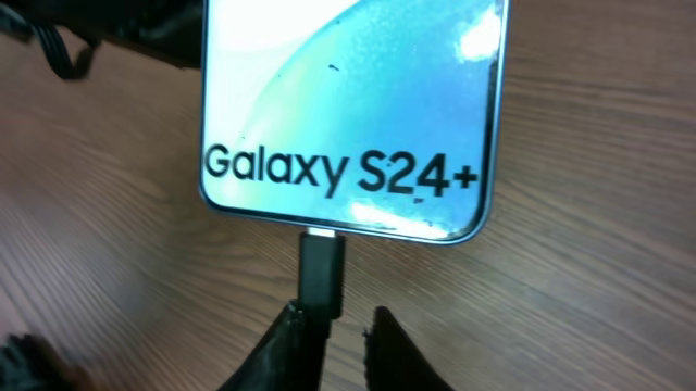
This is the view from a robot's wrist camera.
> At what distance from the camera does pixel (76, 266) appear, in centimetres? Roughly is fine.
I'd estimate 40 centimetres.
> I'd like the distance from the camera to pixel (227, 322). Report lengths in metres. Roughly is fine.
Roughly 0.32 metres from the viewpoint.
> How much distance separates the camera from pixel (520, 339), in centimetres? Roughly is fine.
About 25 centimetres from the camera.
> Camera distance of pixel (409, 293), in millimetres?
Maybe 281 millimetres.
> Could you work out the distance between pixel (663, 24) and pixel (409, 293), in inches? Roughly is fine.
About 12 inches.
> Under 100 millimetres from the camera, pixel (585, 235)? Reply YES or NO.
NO
